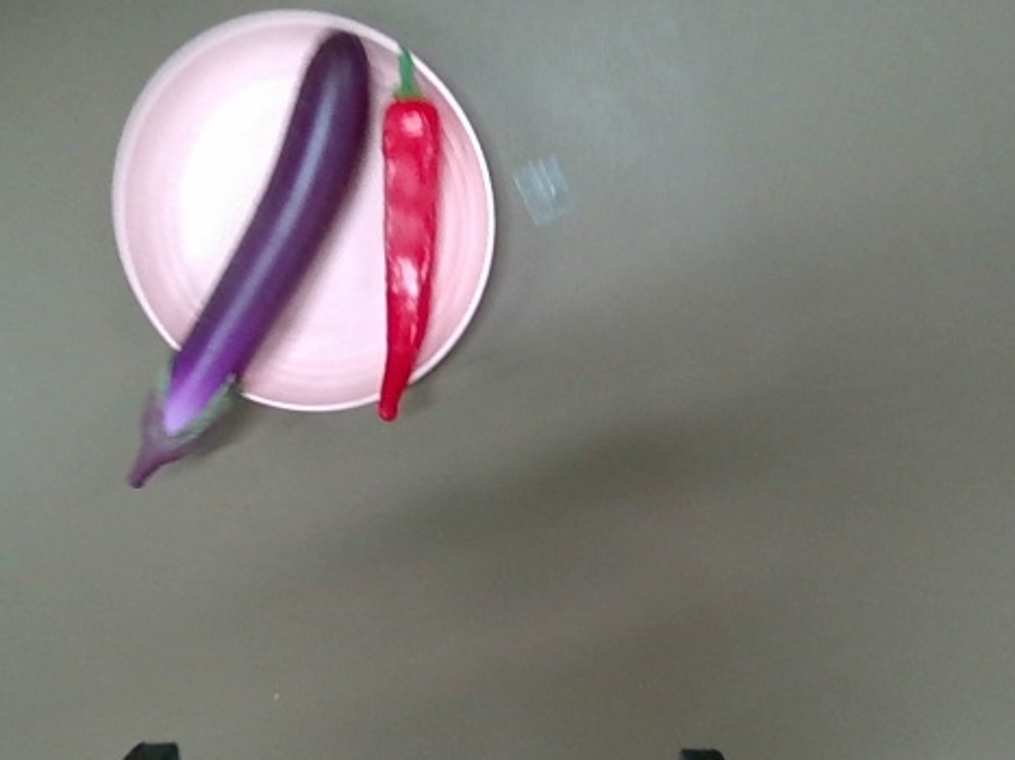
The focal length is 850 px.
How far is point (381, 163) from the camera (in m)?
0.443
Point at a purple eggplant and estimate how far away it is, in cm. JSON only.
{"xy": [322, 144], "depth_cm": 40.3}
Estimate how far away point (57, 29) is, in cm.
44.0
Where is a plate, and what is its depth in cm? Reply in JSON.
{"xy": [203, 133], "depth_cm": 44.1}
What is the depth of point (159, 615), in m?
0.523
